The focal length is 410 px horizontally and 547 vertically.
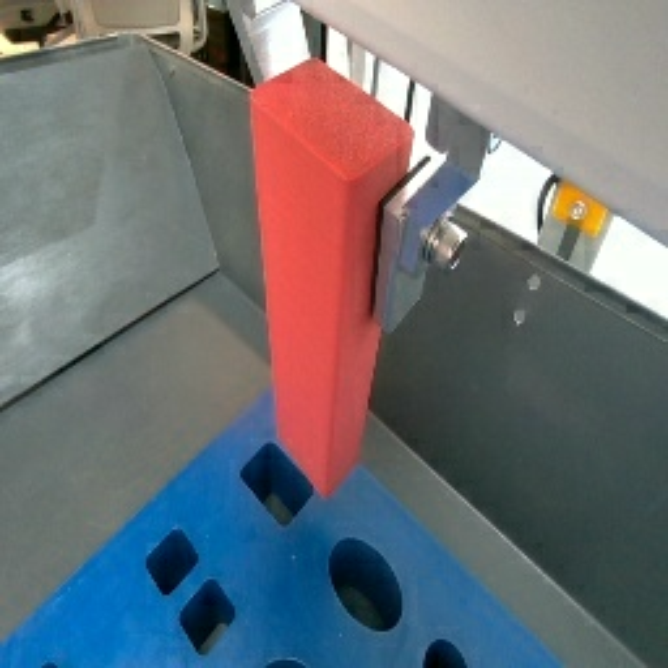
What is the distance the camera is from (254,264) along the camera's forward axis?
0.421m

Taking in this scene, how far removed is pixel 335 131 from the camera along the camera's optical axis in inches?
4.23

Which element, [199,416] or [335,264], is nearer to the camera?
[335,264]

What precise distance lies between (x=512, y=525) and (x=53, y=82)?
50.3 centimetres

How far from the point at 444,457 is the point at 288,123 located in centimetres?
26.3

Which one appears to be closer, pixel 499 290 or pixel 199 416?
pixel 499 290

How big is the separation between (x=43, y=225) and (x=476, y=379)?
0.389 metres

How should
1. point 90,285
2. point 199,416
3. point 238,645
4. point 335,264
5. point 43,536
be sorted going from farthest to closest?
point 90,285 → point 199,416 → point 43,536 → point 238,645 → point 335,264

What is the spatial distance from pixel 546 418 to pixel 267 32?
0.246 metres

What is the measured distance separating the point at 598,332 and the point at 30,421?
16.57 inches

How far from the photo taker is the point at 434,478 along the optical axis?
324 mm

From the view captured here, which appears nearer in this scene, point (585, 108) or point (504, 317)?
point (585, 108)

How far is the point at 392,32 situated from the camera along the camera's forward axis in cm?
8.0

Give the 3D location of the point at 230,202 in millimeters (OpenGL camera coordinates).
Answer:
(-100, 103, -425)

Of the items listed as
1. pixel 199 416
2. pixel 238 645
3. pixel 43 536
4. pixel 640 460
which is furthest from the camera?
pixel 199 416

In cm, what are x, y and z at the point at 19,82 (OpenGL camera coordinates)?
(-28.5, 17.6, -37.5)

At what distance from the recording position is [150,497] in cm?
30.2

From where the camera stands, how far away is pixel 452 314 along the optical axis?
29.6cm

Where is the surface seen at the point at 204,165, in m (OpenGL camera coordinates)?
(-0.132, 0.137, -0.440)

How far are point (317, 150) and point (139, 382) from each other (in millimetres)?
315

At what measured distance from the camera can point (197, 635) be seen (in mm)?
232

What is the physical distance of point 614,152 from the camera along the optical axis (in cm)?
6.1

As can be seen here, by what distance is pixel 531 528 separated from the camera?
0.287 m
